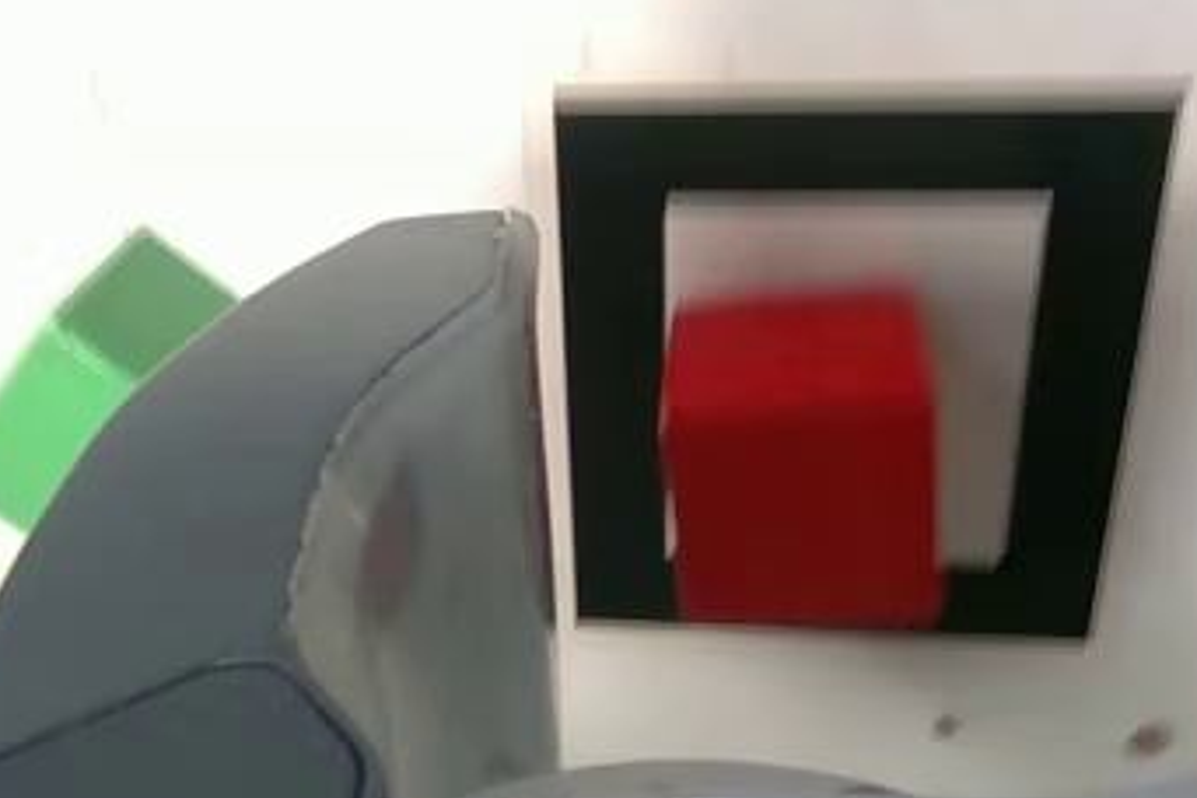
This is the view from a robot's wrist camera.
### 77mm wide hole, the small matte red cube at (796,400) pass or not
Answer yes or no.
yes

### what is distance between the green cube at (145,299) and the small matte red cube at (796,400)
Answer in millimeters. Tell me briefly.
Roughly 109mm.

